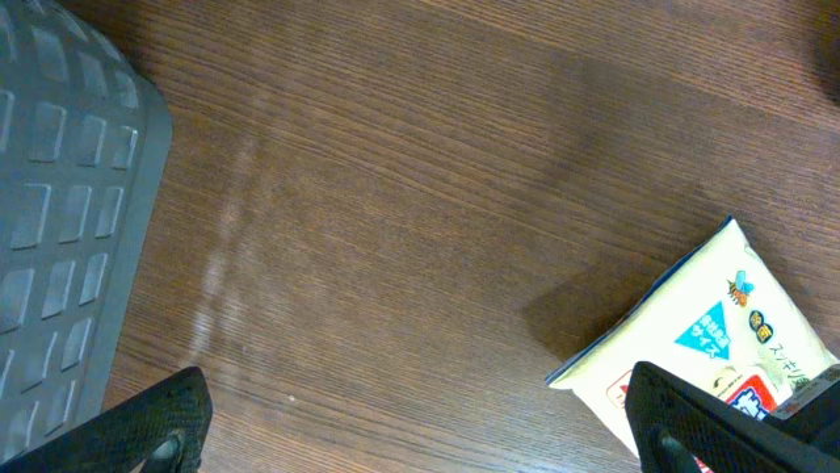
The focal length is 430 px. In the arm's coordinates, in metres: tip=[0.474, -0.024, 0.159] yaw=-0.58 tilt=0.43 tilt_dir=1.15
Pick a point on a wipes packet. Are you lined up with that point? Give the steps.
Wipes packet: at (715, 326)
Going straight down, the gripper lands at: (438, 284)
Error right in the picture ≈ 0.145 m
Error up in the picture ≈ -0.016 m
Picture right, in the arm's axes = (cos(yaw), sin(yaw)) = (cos(-0.58), sin(-0.58)) = (0.836, -0.548)
Picture up, in the arm's axes = (-sin(yaw), cos(yaw)) = (0.548, 0.836)
Move = error right × picture right + error up × picture up = 0.145 × (0.836, -0.548) + (-0.016) × (0.548, 0.836) = (0.112, -0.093) m
Target = tip + move = (0.474, -0.024) + (0.112, -0.093) = (0.586, -0.117) m
Length of the move = √(0.112² + (-0.093)²) = 0.146 m
Lined up (within 0.02 m)? 0.146 ≥ 0.02, so no
